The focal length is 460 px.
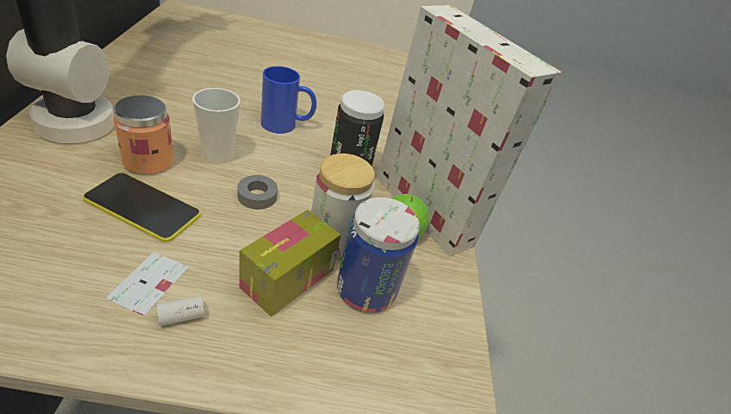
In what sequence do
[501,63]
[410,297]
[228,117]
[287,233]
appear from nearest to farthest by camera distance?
1. [501,63]
2. [287,233]
3. [410,297]
4. [228,117]

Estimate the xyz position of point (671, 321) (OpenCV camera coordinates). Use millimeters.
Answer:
(1182, 442, 1783)

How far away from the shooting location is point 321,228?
23.89 inches

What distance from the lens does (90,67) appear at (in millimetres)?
710

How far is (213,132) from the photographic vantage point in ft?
2.385

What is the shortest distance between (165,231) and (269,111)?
0.314 meters

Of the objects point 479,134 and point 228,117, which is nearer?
point 479,134

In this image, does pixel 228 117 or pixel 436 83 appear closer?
pixel 436 83

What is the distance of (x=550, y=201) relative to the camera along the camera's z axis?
223.1 centimetres

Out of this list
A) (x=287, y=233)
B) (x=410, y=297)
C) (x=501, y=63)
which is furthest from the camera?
(x=410, y=297)

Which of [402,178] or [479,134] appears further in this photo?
[402,178]

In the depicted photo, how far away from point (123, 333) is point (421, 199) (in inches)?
17.69

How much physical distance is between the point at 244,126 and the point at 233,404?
0.535m

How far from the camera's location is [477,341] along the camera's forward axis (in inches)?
23.92

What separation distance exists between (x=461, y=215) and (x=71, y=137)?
2.050ft

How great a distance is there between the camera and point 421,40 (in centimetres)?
64.7

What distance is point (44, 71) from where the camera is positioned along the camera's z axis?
26.53 inches

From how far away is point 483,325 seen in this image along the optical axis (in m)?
0.629

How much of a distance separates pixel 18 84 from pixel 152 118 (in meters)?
0.344

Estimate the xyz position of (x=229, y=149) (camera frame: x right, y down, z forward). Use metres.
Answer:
(-0.226, -0.095, 0.768)

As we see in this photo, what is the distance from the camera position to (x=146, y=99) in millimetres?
700

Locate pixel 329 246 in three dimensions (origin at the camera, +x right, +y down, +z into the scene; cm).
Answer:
(-4.6, 5.1, 59.7)

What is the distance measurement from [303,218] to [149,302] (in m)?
0.213
